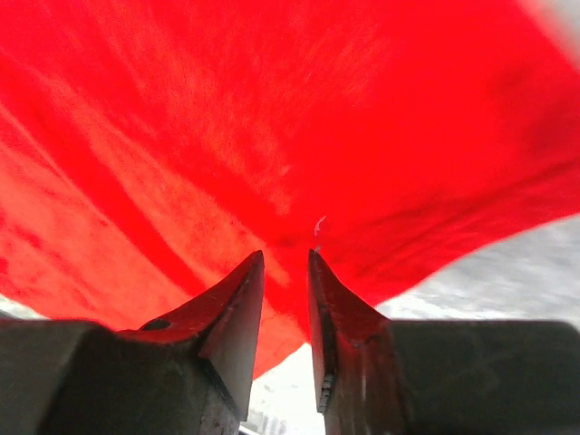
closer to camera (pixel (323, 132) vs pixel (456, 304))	pixel (323, 132)
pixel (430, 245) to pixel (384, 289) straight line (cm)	3.6
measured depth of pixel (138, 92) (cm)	13.5
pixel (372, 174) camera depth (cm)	13.6
